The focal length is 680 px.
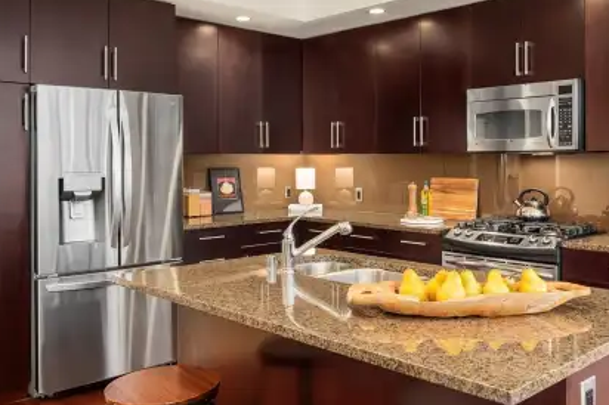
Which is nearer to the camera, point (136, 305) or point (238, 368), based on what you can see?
point (238, 368)

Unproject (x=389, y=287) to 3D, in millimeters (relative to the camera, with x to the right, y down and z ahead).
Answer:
(254, 254, 2018)

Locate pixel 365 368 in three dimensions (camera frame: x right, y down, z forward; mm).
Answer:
(177, 480, 1947)

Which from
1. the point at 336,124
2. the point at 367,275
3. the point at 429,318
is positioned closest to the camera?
the point at 429,318

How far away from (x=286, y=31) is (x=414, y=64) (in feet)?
3.77

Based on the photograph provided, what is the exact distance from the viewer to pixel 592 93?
145 inches

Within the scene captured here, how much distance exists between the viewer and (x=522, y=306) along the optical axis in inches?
71.1

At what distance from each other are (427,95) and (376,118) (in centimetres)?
48

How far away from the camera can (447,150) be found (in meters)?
4.46

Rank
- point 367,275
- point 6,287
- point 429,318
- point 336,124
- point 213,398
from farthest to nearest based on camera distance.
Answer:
point 336,124 → point 6,287 → point 367,275 → point 213,398 → point 429,318

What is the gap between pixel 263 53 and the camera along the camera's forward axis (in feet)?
17.1

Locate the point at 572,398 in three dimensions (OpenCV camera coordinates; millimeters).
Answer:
(602, 439, 1487)

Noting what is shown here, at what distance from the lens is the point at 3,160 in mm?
3725

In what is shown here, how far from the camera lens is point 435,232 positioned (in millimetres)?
4250

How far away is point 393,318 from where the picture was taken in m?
1.85

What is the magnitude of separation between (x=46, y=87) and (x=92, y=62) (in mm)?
372

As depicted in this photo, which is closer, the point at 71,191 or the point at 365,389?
the point at 365,389

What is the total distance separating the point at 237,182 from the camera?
537 cm

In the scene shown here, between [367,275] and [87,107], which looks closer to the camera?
[367,275]

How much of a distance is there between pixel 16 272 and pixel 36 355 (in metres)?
0.47

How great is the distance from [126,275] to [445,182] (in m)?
2.85

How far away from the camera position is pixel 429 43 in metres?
4.52

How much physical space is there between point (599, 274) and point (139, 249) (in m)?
2.60
